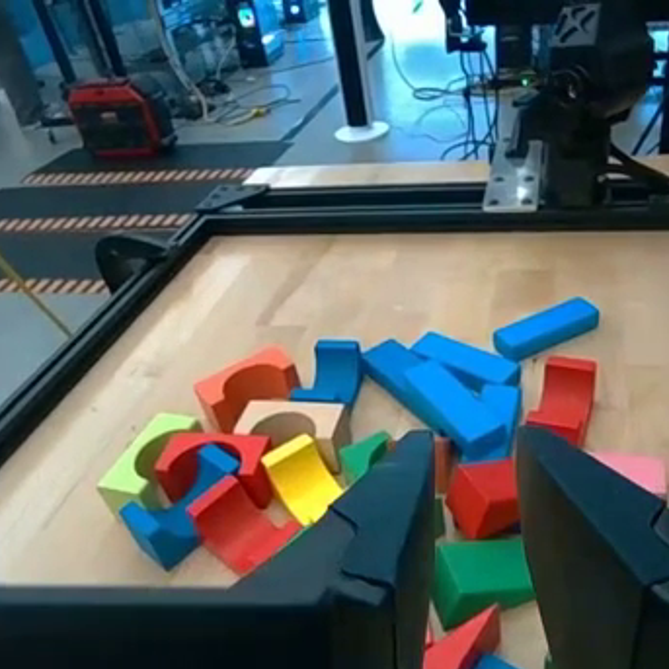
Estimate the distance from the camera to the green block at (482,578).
287 millimeters

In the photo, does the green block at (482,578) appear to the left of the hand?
No

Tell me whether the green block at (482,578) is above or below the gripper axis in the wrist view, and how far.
137 millimeters down

